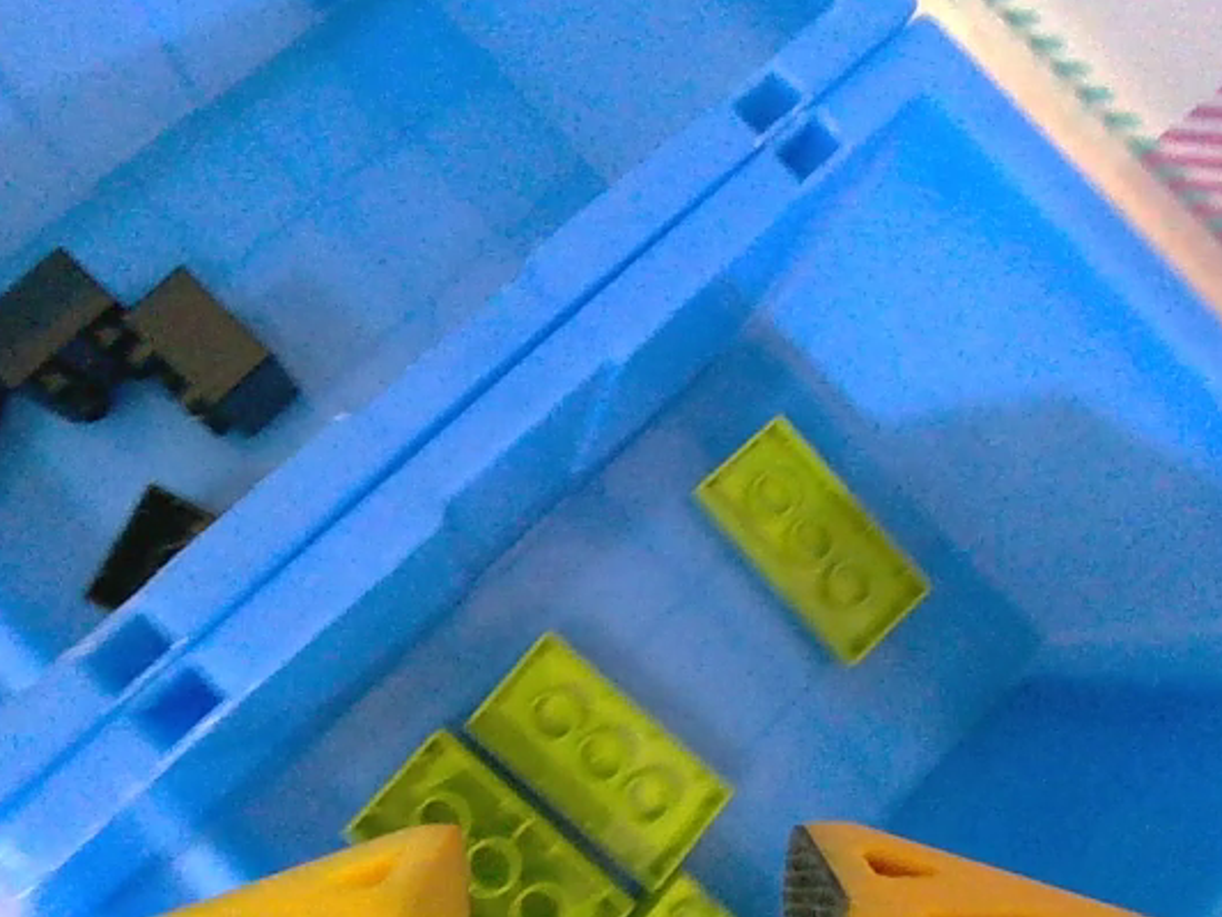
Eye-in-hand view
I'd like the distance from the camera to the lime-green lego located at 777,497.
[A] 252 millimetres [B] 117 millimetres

A

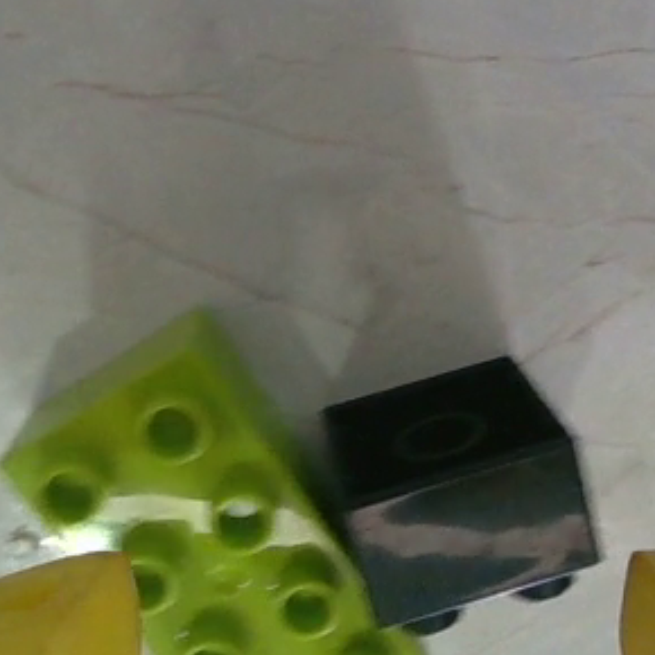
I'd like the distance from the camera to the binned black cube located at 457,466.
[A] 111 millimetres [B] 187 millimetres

A

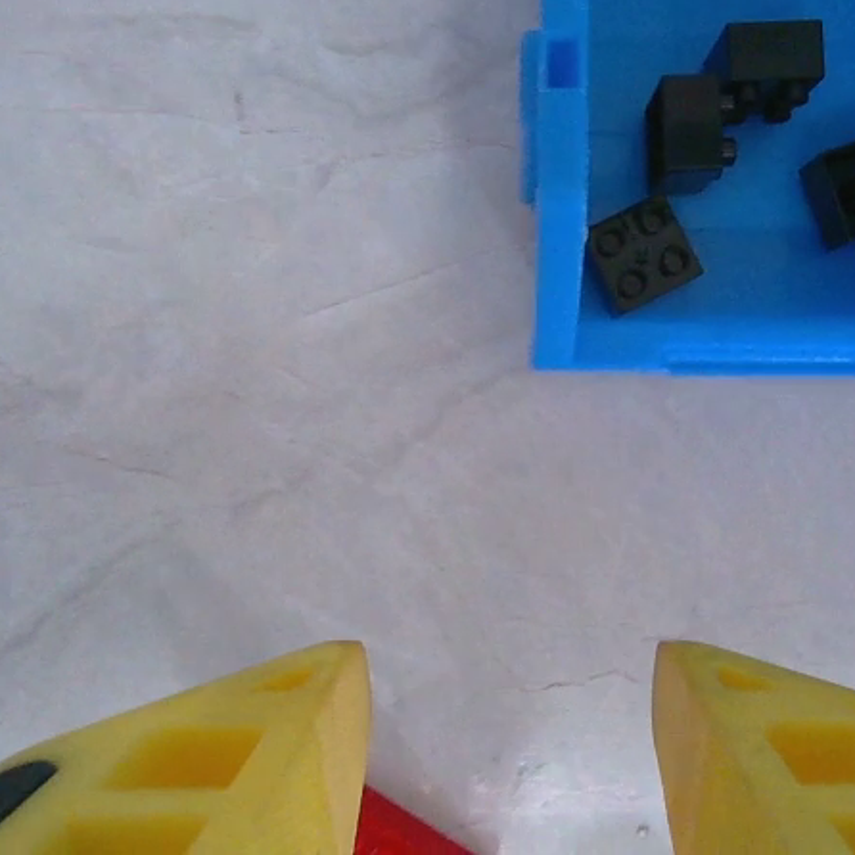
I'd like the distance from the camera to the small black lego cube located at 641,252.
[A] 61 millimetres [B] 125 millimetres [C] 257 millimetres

C

